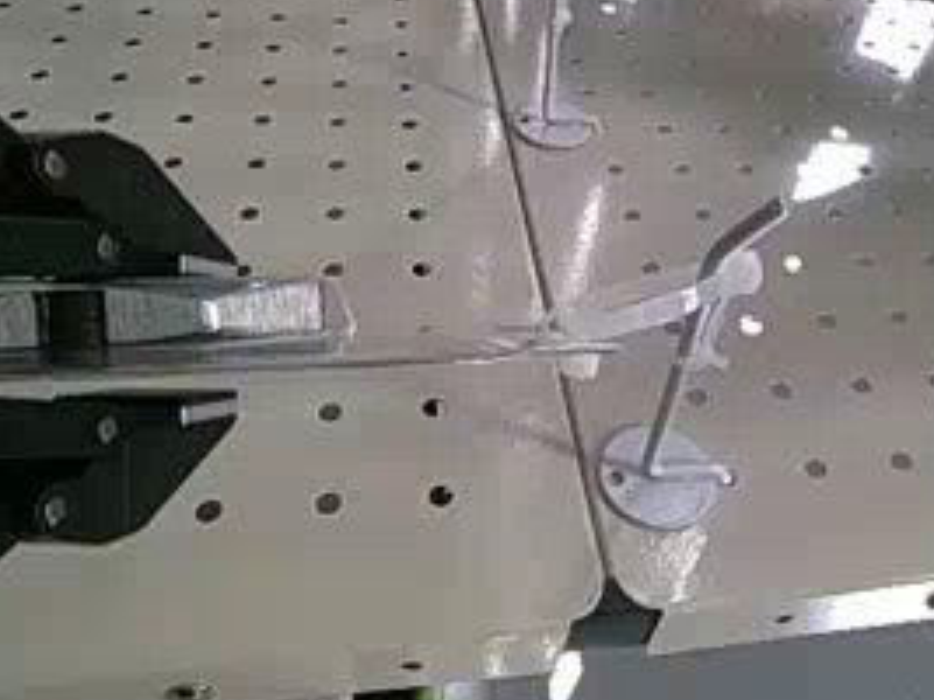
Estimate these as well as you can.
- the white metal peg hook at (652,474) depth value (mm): 210
